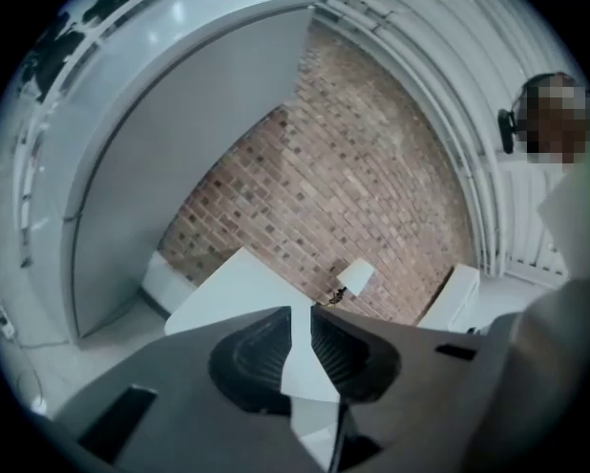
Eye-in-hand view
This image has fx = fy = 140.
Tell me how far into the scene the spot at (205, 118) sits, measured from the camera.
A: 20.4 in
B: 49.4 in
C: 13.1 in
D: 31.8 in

C

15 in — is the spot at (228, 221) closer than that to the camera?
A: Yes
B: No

B

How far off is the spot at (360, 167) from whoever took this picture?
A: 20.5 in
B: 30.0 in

B

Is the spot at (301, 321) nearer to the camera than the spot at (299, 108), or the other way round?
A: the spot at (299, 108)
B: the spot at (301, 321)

B

